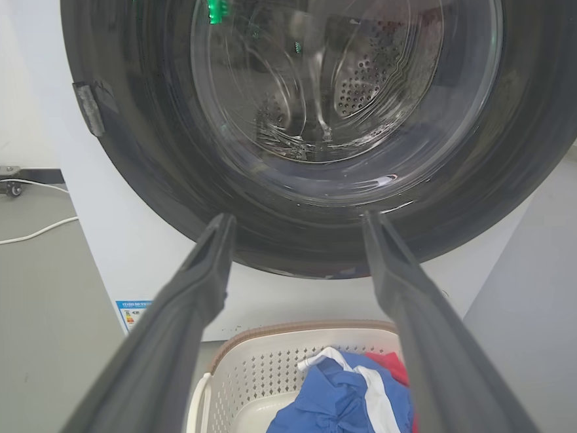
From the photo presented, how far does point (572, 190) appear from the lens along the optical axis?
107.5 centimetres

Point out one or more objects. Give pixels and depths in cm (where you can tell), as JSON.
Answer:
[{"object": "washing machine door", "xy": [552, 137], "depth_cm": 30.8}, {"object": "bulging glass window", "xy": [291, 169]}, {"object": "perforated steel drum", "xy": [369, 84]}]

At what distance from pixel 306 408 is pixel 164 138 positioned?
0.383 metres

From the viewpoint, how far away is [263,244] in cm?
39.9

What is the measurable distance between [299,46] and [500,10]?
0.199 meters

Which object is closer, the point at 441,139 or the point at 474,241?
the point at 441,139

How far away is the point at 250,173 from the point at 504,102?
29.0cm

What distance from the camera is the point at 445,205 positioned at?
372mm

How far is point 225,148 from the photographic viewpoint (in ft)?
1.218

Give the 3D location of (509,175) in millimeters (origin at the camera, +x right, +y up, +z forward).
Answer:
(250, 46, 342)

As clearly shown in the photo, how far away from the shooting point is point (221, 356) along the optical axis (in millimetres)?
424

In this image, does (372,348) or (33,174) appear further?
(33,174)

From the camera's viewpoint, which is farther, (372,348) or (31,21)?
(372,348)

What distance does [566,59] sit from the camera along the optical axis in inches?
10.48

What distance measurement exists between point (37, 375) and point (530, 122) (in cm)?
79.6

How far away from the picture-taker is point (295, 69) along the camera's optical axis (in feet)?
1.156

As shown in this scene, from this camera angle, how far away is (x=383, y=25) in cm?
32.5

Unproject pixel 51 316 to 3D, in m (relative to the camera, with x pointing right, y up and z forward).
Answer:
(-0.453, -0.191, 0.646)
